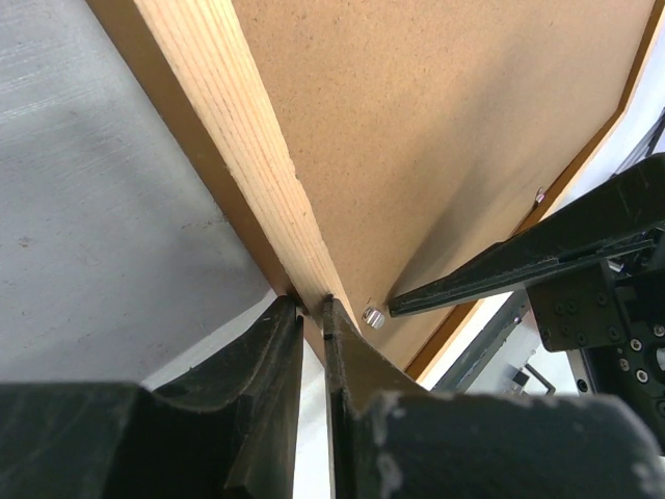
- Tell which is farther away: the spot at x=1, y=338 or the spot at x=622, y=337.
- the spot at x=622, y=337
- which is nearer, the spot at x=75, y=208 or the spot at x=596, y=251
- the spot at x=75, y=208
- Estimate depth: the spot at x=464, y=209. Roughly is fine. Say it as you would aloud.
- nine inches
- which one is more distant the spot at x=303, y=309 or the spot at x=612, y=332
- the spot at x=612, y=332
